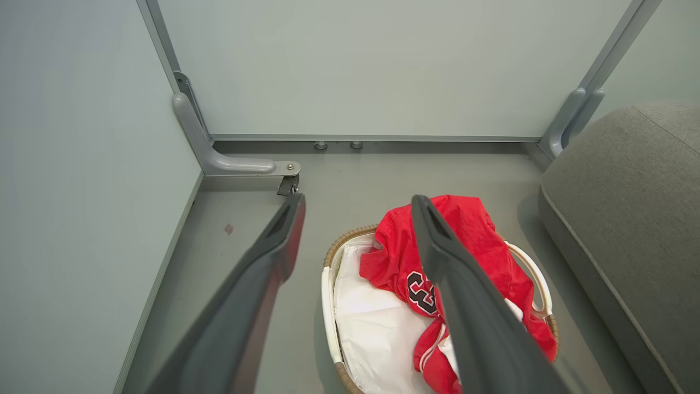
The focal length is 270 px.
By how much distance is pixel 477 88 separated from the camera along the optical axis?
2.122ft

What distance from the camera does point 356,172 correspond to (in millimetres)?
725

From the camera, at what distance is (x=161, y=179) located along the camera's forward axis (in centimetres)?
42.4

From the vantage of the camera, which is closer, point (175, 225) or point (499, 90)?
point (175, 225)

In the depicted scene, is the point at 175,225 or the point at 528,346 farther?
the point at 175,225

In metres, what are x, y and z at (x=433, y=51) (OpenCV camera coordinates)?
(0.174, -0.292, 0.571)

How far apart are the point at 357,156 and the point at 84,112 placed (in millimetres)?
582

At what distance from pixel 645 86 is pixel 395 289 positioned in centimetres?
88.4

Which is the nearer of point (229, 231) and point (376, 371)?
point (376, 371)

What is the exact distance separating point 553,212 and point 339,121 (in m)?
0.510

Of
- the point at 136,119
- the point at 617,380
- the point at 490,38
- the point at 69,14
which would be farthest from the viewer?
the point at 490,38

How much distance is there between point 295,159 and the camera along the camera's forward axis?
742mm

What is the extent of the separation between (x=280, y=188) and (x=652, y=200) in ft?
2.091

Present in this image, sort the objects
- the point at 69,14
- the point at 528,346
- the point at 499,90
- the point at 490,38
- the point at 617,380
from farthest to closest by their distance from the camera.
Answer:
1. the point at 499,90
2. the point at 490,38
3. the point at 617,380
4. the point at 69,14
5. the point at 528,346

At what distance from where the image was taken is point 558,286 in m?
0.538

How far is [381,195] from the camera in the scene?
2.204 ft

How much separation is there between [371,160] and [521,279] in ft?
1.576

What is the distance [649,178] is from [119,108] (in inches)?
29.23

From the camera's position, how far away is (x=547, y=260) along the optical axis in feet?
1.896

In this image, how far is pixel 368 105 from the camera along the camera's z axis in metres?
0.651

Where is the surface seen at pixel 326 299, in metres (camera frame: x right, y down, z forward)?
(-0.032, 0.138, 0.327)

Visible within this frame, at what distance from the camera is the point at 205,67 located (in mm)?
543

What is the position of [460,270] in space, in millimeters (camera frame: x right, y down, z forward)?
(29, 23, 72)
